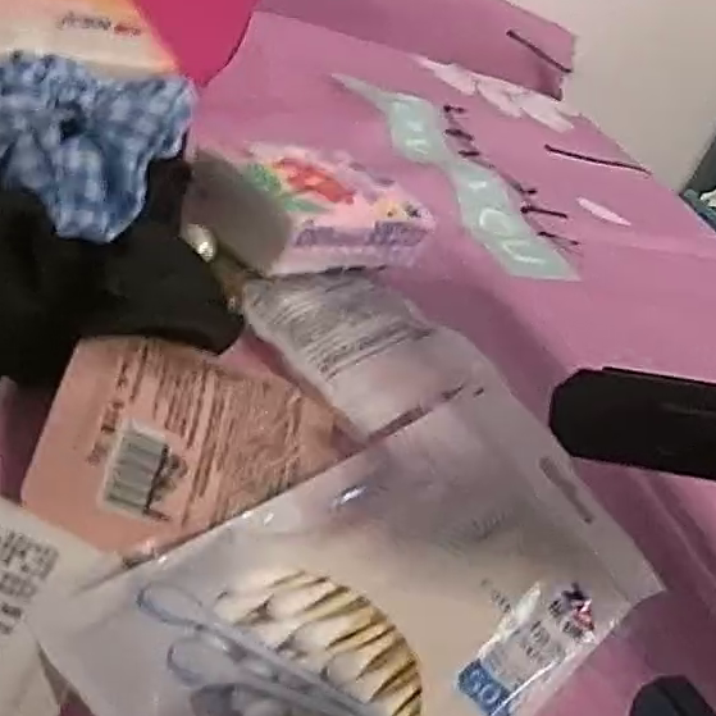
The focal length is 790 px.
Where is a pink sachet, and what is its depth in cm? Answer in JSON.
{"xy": [186, 441], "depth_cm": 18.5}
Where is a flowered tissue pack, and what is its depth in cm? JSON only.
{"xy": [340, 210], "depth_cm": 23.7}
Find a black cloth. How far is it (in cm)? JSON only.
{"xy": [32, 287], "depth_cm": 17.7}
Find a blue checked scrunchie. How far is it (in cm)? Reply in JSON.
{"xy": [45, 133], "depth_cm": 17.0}
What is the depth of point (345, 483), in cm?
20.2
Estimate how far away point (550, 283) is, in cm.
34.3
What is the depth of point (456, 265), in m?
0.321
